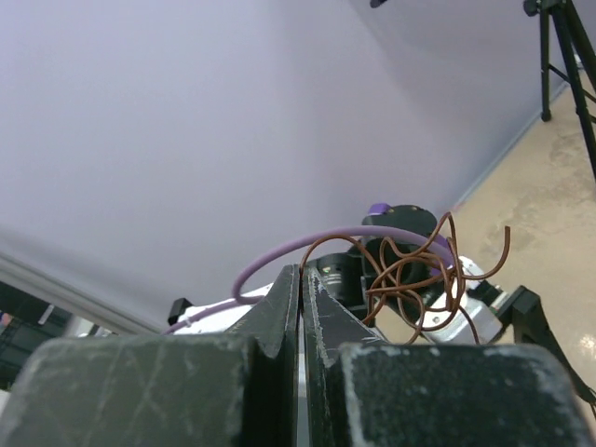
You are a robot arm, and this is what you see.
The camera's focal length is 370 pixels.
Can you see whether point (40, 151) or point (250, 248) is farther from the camera? -> Point (250, 248).
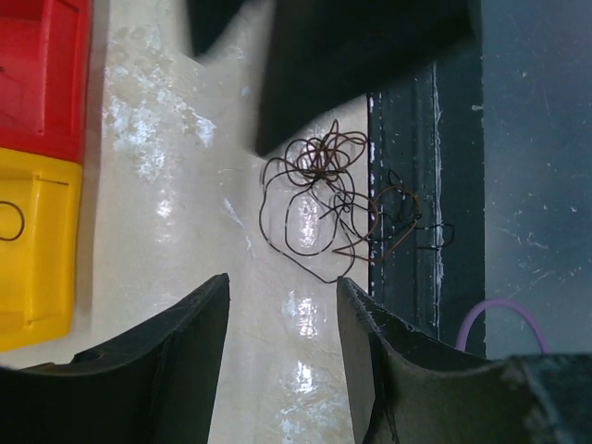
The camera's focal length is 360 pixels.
Can you see whether point (69, 82) or point (81, 354) is farther from the camera? -> Point (69, 82).
